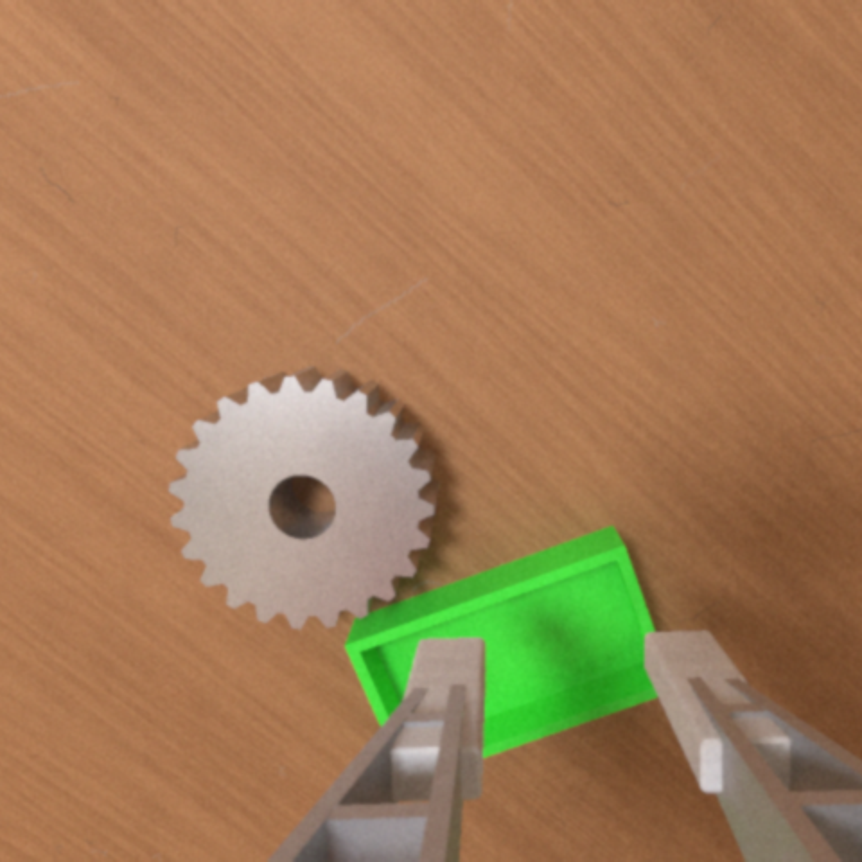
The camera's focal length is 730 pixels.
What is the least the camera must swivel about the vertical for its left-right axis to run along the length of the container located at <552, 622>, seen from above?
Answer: 21 deg
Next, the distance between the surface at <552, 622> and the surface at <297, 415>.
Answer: 0.084 m
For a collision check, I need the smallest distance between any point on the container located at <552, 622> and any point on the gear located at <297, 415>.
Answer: 0.007 m
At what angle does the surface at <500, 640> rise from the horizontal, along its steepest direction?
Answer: 0 deg
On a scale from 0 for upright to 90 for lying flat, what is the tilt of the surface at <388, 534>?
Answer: 90 deg
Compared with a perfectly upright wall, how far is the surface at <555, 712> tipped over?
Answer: 1 deg
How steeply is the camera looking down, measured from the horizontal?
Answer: 78 deg
